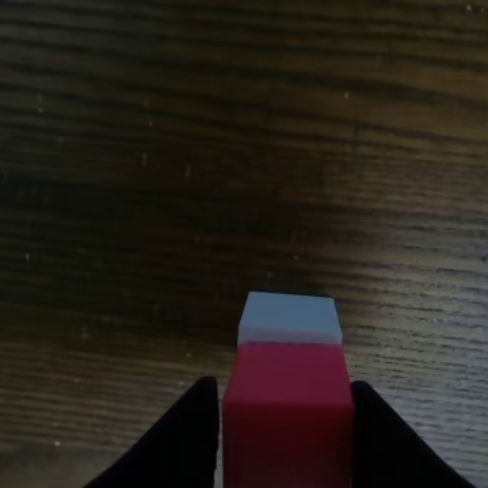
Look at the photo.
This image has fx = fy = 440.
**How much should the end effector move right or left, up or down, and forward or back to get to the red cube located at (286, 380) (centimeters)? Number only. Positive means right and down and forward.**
0.2, -1.1, -0.3

